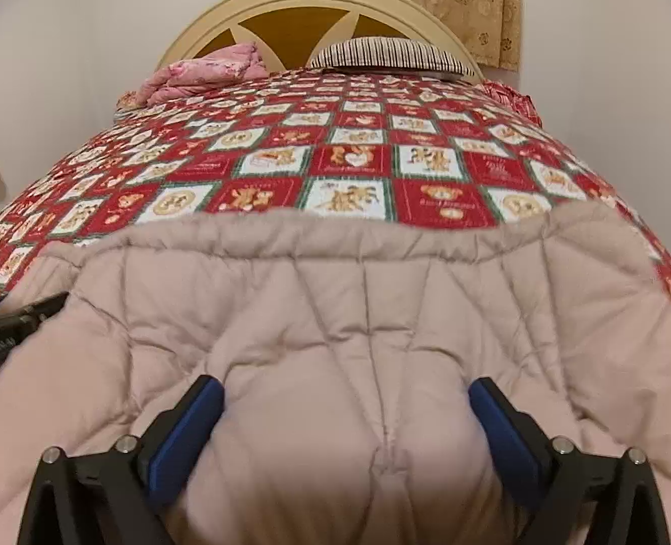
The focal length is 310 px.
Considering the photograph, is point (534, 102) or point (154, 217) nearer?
point (154, 217)

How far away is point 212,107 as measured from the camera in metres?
0.702

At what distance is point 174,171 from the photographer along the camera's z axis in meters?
0.368

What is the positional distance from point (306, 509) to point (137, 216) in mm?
335

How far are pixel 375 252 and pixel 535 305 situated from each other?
0.083m

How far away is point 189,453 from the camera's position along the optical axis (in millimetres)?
73

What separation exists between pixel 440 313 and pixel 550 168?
15.81 inches

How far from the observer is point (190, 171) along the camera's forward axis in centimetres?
35.9

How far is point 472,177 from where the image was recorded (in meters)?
0.325

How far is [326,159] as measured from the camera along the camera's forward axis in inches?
13.88

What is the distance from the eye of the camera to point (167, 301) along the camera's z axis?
12.5cm

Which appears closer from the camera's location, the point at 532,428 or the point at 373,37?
the point at 532,428

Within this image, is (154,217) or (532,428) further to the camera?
(154,217)

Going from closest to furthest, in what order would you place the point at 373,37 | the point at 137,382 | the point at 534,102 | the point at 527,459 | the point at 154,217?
1. the point at 527,459
2. the point at 137,382
3. the point at 154,217
4. the point at 373,37
5. the point at 534,102

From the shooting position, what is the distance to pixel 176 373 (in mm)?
111

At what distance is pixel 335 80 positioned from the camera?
3.068 ft

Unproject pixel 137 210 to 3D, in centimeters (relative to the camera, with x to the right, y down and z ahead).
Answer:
(-23.0, -7.6, 30.1)

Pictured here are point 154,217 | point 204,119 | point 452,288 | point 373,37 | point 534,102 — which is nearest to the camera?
point 452,288

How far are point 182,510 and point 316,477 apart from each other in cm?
4.2

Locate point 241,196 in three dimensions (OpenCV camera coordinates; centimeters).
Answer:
(-9.6, -7.8, 30.0)

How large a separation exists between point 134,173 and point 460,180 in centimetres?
46.3

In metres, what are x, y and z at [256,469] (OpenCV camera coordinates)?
(-0.023, 0.057, 0.074)

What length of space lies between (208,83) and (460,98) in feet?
3.100
